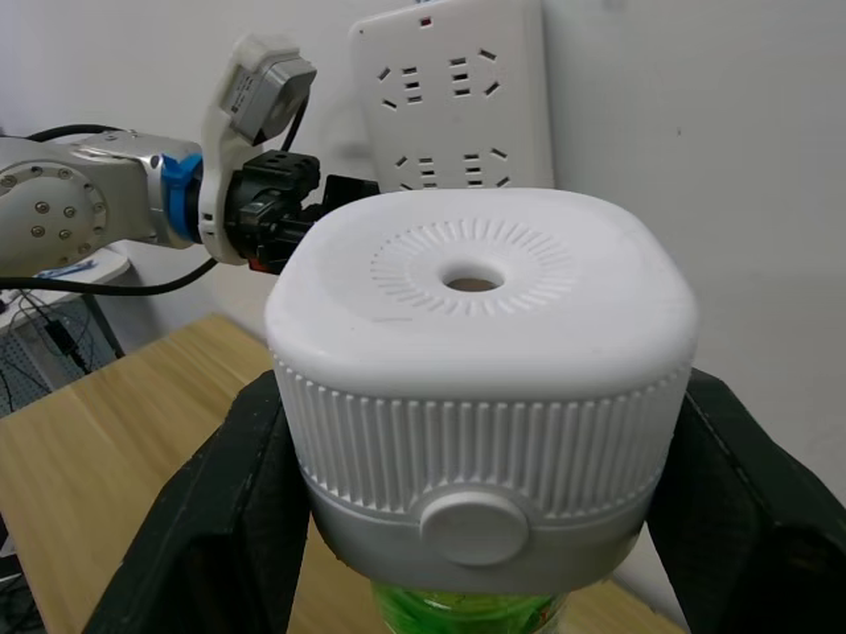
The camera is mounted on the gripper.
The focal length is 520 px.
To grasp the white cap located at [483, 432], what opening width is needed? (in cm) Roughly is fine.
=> Maybe 5 cm.
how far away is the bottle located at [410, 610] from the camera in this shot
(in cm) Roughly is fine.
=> Somewhere near 8 cm.
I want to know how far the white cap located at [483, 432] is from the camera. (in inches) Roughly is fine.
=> Estimated at 2 in.
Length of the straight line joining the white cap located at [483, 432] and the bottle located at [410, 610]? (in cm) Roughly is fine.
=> approx 4 cm
